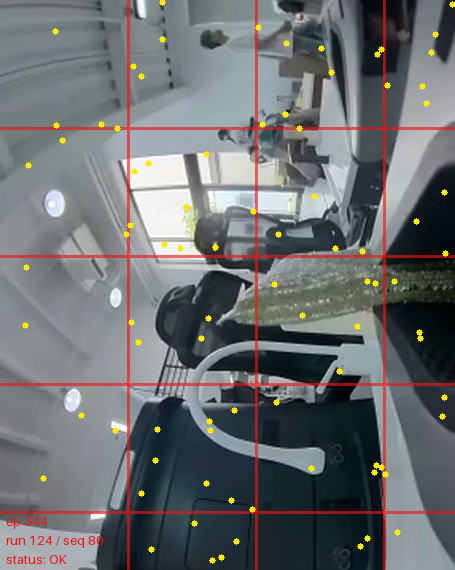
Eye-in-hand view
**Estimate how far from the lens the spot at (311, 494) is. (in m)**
0.4

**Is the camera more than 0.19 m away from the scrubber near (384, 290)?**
no

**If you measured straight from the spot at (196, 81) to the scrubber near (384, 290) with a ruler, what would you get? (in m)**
5.3

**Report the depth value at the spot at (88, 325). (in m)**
5.8

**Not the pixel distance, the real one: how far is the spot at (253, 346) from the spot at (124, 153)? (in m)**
5.8

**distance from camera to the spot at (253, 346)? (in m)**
0.4

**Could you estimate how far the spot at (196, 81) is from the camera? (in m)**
3.7

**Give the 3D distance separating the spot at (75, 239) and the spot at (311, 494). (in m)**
6.0

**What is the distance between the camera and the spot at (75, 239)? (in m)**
4.9

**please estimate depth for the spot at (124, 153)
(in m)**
4.8

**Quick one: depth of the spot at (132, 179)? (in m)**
5.4

